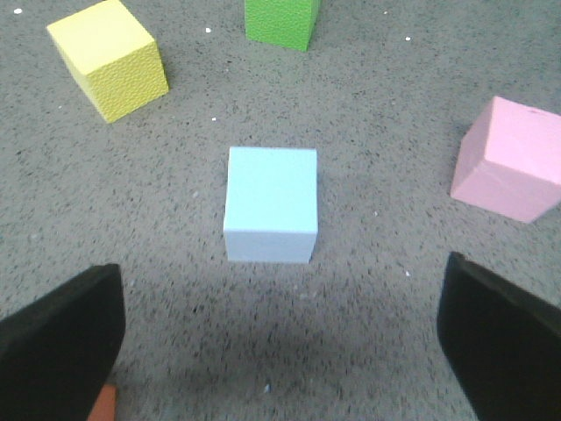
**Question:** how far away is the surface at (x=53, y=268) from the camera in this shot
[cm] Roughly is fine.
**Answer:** 31cm

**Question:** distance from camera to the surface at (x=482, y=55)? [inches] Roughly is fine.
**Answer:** 17in

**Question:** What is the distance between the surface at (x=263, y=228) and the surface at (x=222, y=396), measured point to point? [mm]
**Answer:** 111mm

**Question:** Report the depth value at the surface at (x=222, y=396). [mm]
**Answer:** 274mm

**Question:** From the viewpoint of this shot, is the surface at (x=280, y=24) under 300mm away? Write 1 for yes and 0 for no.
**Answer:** 0

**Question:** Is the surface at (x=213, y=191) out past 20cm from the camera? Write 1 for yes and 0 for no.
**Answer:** 1

